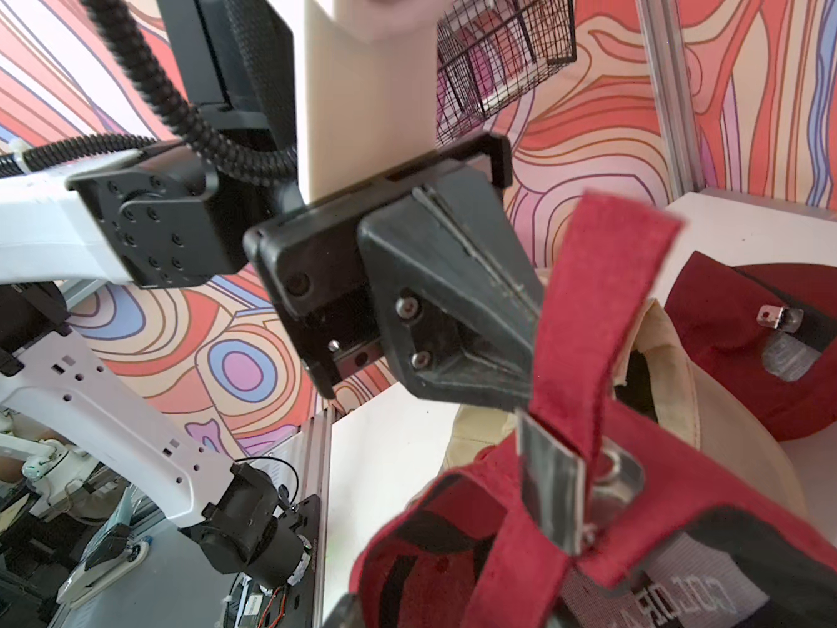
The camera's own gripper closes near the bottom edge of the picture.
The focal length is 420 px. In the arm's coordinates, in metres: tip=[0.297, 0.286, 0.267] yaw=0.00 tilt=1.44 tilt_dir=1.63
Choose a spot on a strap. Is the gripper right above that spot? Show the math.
Strap: pixel (604, 295)
Where the gripper would land: below the image
Offset right in the image ≈ 0.049 m
Offset up in the image ≈ 0.009 m
Image right, in the arm's axes = (cos(yaw), sin(yaw)) = (cos(0.00), sin(0.00)) = (1.000, 0.000)
Image up, in the arm's axes = (-sin(yaw), cos(yaw)) = (0.000, 1.000)
Move = offset right · image right + offset up · image up = 0.049 · (1.000, 0.000) + 0.009 · (0.000, 1.000) = (0.049, 0.009) m
Target = tip + move = (0.297, 0.286) + (0.049, 0.009) = (0.346, 0.295) m
Distance to move = √(0.049² + 0.009²) = 0.050 m
Lined up (within 0.02 m)? 0.050 ≥ 0.02, so no
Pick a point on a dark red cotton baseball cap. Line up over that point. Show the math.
Dark red cotton baseball cap: pixel (795, 332)
Where the gripper would land: below the image
Offset right in the image ≈ 0.237 m
Offset up in the image ≈ 0.277 m
Image right, in the arm's axes = (cos(yaw), sin(yaw)) = (cos(0.00), sin(0.00)) = (1.000, 0.000)
Image up, in the arm's axes = (-sin(yaw), cos(yaw)) = (0.000, 1.000)
Move = offset right · image right + offset up · image up = 0.237 · (1.000, 0.000) + 0.277 · (0.000, 1.000) = (0.237, 0.277) m
Target = tip + move = (0.297, 0.286) + (0.237, 0.277) = (0.534, 0.563) m
Distance to move = √(0.237² + 0.277²) = 0.365 m
Already lined up (within 0.02 m)? 0.365 ≥ 0.02, so no
